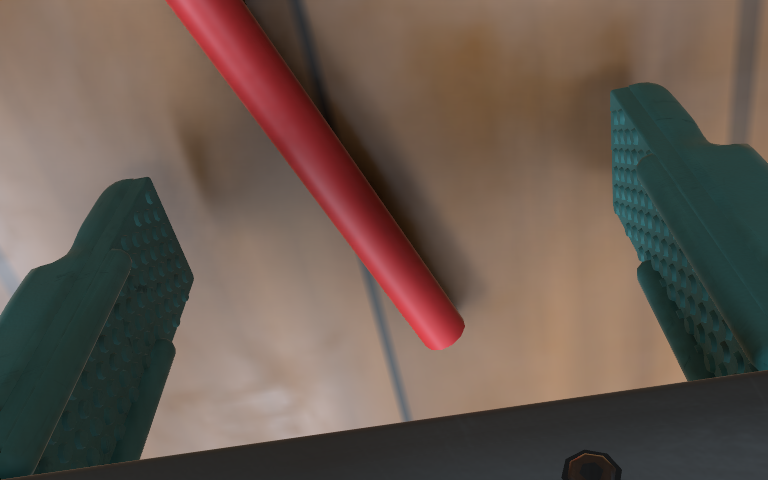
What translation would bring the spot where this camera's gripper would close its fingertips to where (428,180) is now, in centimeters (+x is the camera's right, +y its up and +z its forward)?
(1.0, 0.3, 1.4)

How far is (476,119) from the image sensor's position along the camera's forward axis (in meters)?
0.159

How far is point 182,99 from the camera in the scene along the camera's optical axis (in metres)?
0.155

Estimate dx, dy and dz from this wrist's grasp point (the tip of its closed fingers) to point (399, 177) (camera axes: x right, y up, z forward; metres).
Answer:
(0.003, 0.004, 0.014)

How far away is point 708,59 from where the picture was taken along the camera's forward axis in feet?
0.496

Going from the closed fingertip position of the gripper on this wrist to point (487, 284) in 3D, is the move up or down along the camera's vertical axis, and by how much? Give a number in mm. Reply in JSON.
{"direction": "down", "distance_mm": 22}

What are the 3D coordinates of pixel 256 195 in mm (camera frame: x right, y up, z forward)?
(-30, 11, 169)

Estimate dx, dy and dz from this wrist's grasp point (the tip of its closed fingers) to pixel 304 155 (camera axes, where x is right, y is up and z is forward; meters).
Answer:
(-0.017, 0.007, -0.003)

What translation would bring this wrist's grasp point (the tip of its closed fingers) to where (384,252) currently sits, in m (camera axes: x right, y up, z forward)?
(0.000, -0.013, 0.011)

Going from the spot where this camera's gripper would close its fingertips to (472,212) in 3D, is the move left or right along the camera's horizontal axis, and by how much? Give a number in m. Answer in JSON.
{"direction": "right", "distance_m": 0.021}

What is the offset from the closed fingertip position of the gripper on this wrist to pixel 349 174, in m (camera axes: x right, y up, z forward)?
(-0.008, 0.004, 0.002)

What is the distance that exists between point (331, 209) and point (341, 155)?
12mm

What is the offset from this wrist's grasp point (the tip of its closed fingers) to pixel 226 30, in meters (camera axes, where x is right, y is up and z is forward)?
(-0.030, 0.029, -0.018)

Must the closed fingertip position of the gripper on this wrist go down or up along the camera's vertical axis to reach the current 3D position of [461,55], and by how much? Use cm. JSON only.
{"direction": "up", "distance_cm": 2.8}

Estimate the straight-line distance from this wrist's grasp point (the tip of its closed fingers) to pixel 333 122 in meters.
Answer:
0.020

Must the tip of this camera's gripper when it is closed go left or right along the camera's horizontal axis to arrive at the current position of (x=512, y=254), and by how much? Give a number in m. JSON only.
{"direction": "right", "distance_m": 0.032}

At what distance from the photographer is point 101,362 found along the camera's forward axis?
4.64 inches

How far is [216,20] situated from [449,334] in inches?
3.63

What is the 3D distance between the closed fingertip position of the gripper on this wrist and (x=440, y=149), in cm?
1.9
